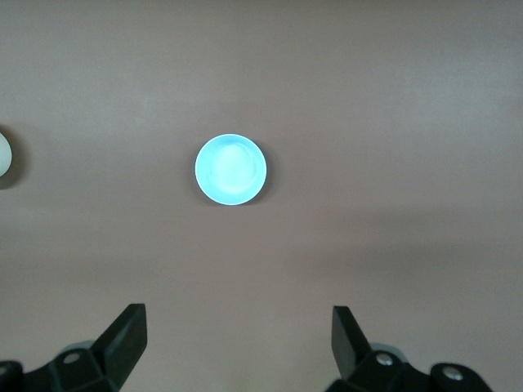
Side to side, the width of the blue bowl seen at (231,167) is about 4.8 inches.
